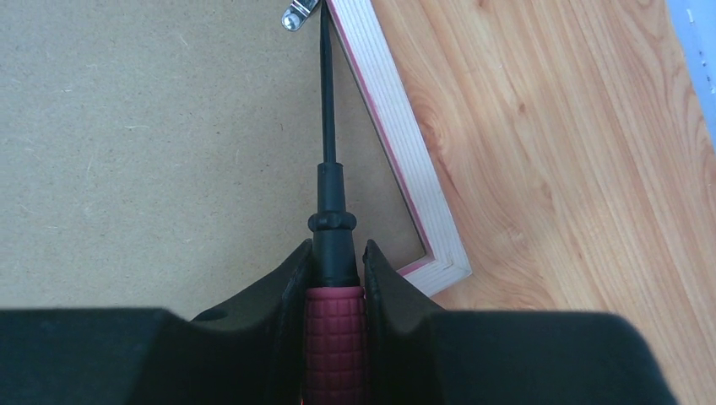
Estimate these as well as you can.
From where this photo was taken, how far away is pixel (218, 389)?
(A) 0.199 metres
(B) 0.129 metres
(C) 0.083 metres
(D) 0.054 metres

D

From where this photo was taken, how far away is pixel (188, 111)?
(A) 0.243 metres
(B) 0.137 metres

B

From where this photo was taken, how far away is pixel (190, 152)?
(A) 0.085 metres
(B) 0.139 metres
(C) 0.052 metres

B

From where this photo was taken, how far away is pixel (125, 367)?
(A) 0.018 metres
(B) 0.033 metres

B

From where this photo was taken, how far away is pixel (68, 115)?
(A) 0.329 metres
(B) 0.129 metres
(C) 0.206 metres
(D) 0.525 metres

B

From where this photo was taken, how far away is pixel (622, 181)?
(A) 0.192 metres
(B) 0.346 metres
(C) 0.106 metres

A

